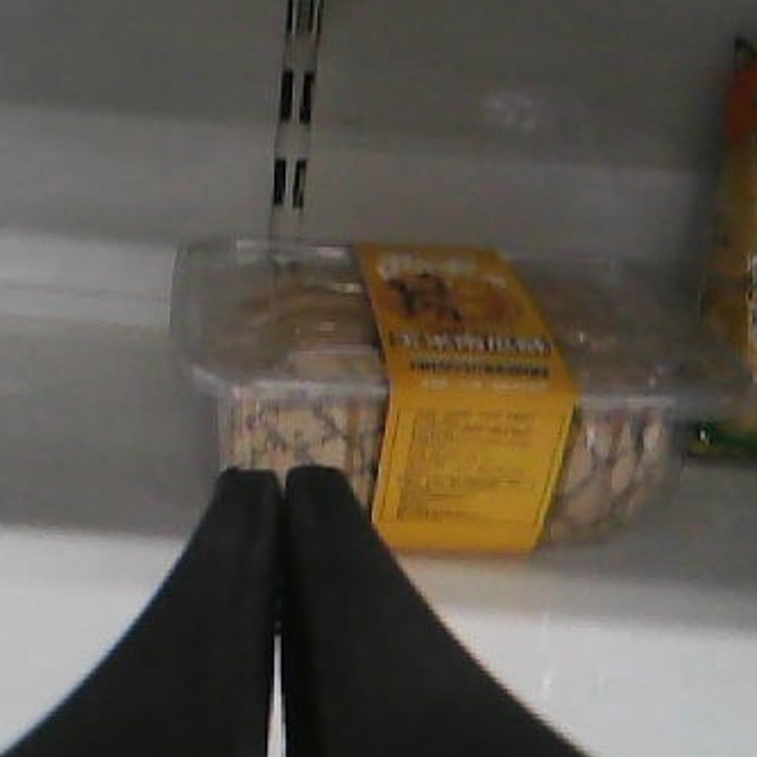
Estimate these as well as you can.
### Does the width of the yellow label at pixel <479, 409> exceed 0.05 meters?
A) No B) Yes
B

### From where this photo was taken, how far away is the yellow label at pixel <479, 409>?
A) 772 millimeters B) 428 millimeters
B

